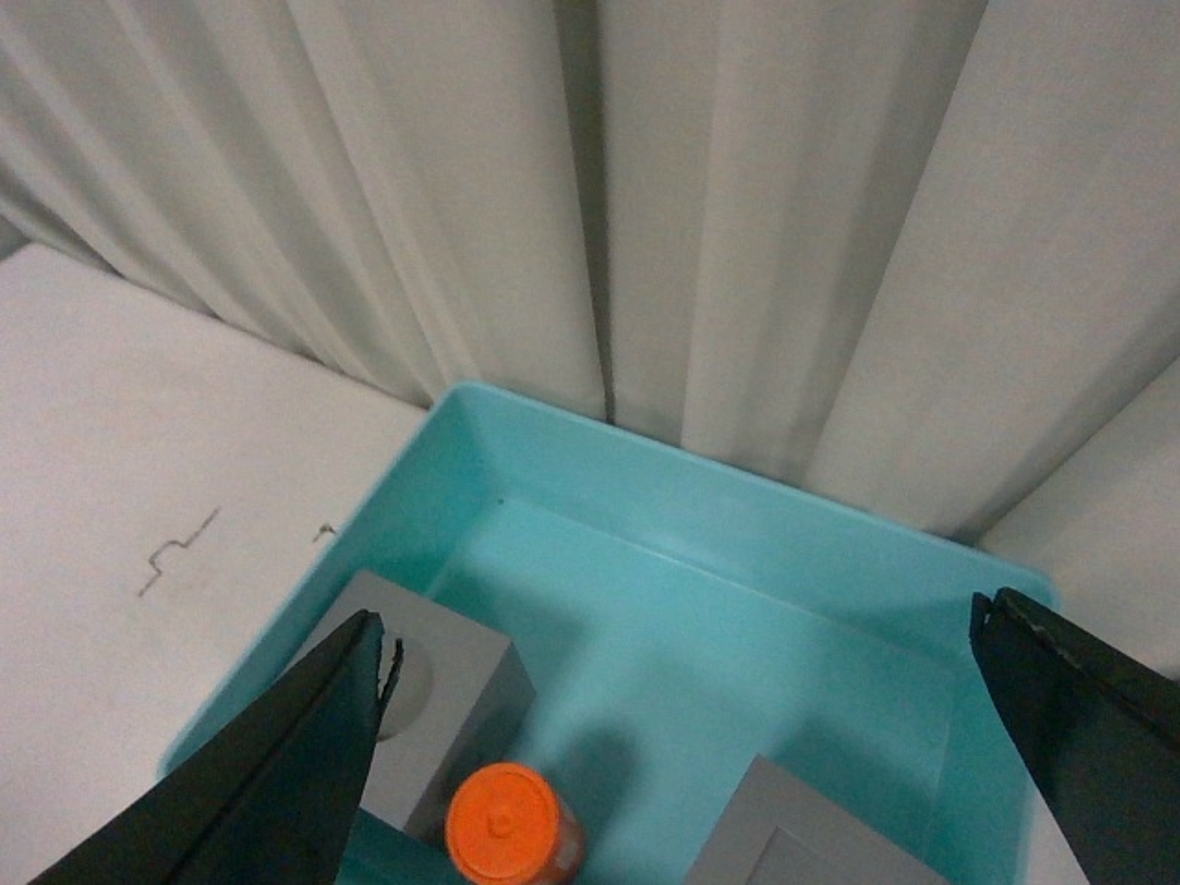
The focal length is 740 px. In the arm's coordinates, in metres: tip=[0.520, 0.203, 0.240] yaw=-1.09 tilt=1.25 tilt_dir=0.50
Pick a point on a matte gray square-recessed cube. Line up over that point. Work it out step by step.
Matte gray square-recessed cube: pixel (780, 830)
Going straight down, the gripper lands: below the image
Offset right in the image: about 0.056 m
Offset up in the image: about 0.028 m
Image right, in the arm's axes = (cos(yaw), sin(yaw)) = (cos(-1.09), sin(-1.09)) = (0.462, -0.887)
Image up, in the arm's axes = (-sin(yaw), cos(yaw)) = (0.887, 0.462)
Move = offset right * image right + offset up * image up = 0.056 * (0.462, -0.887) + 0.028 * (0.887, 0.462) = (0.051, -0.037) m
Goal = tip + move = (0.520, 0.203) + (0.051, -0.037) = (0.571, 0.166) m
Length of the move = sqrt(0.051^2 + (-0.037)^2) = 0.063 m
Lined up before the move (within 0.02 m)? 0.063 >= 0.02, so no
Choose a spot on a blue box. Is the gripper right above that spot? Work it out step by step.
Blue box: pixel (707, 616)
Going straight down, the gripper lands: below the image
Offset right in the image: about 0.044 m
Offset up in the image: about 0.161 m
Image right, in the arm's axes = (cos(yaw), sin(yaw)) = (cos(-1.09), sin(-1.09)) = (0.462, -0.887)
Image up, in the arm's axes = (-sin(yaw), cos(yaw)) = (0.887, 0.462)
Move = offset right * image right + offset up * image up = 0.044 * (0.462, -0.887) + 0.161 * (0.887, 0.462) = (0.163, 0.035) m
Goal = tip + move = (0.520, 0.203) + (0.163, 0.035) = (0.683, 0.238) m
Length of the move = sqrt(0.163^2 + 0.035^2) = 0.167 m
Lined up (within 0.02 m)? 0.167 >= 0.02, so no
